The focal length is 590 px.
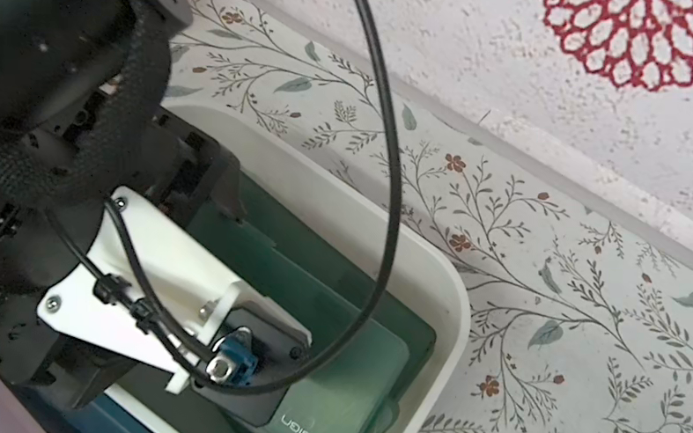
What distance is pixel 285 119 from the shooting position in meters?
0.501

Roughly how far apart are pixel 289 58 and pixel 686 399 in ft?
1.358

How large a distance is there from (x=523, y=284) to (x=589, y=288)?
0.055 metres

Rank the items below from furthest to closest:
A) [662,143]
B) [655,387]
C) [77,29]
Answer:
1. [662,143]
2. [655,387]
3. [77,29]

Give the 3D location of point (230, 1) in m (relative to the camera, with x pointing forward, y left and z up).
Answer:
(0.575, 0.102, 0.188)

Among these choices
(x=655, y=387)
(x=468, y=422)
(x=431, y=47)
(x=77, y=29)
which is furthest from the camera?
(x=431, y=47)

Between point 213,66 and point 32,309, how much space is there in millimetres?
319

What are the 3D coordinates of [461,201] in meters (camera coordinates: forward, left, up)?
(0.470, -0.097, 0.011)

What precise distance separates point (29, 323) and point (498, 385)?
0.881 feet

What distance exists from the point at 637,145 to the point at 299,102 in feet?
0.960

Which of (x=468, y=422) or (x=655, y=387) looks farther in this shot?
(x=655, y=387)

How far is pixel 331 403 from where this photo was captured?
0.318 m

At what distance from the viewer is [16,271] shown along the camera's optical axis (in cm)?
21.7

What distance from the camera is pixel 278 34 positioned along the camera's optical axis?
1.824 feet

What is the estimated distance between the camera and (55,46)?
179 millimetres

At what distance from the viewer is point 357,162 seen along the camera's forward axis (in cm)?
48.3

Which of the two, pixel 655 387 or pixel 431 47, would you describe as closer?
pixel 655 387

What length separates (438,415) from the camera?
0.369 metres

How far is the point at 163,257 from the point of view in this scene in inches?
8.98

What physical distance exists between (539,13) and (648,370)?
27.4cm

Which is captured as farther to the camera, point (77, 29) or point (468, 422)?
point (468, 422)

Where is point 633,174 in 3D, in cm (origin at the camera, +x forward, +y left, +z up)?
(49.5, -26.1, 3.5)

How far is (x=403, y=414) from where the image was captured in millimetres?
336
